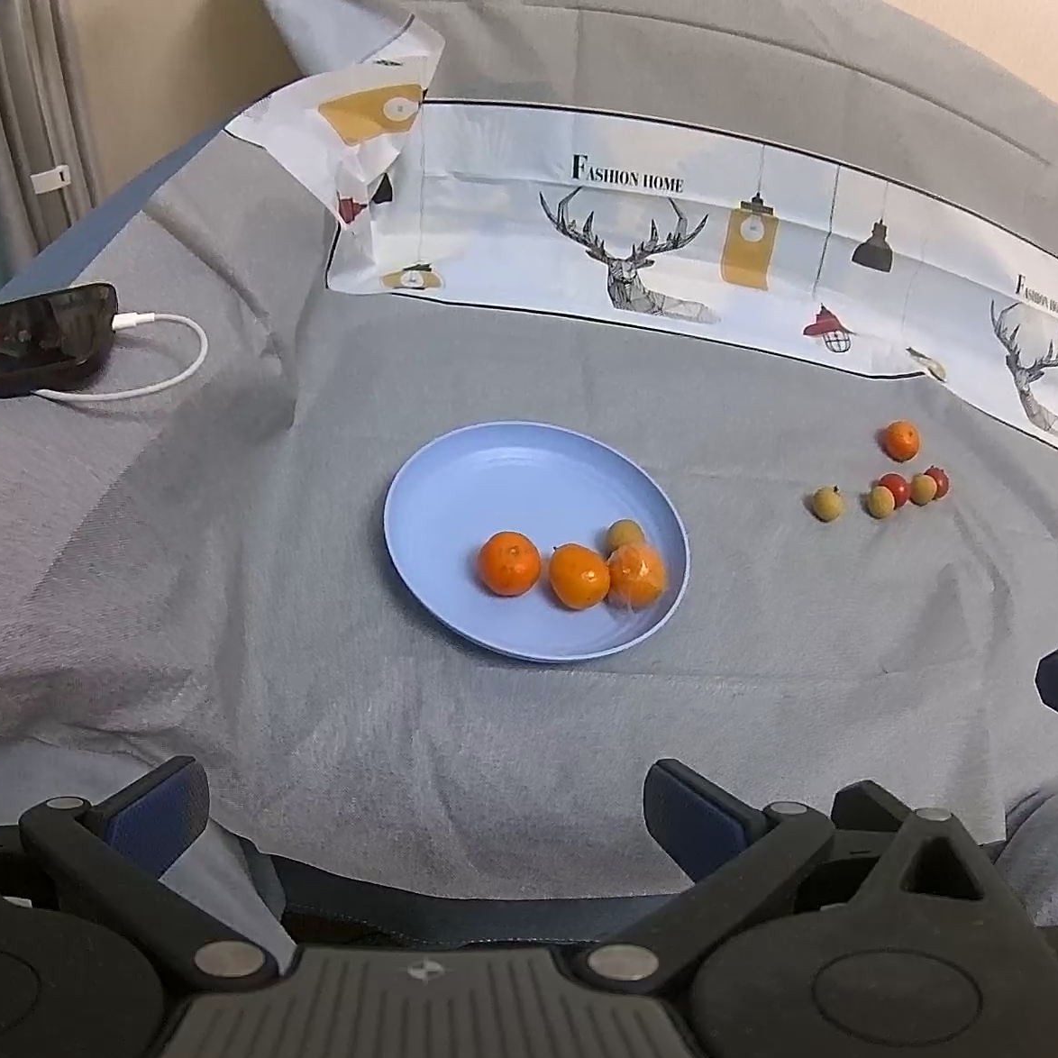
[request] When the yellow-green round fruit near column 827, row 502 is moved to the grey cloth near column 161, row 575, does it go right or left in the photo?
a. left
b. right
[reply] a
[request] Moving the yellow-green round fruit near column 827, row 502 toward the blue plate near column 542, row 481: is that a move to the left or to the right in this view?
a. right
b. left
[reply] b
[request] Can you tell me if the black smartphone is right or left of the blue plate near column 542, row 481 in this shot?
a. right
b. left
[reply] b
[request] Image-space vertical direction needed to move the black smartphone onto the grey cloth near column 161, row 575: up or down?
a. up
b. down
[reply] b
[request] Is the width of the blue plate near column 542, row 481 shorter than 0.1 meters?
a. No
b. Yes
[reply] a
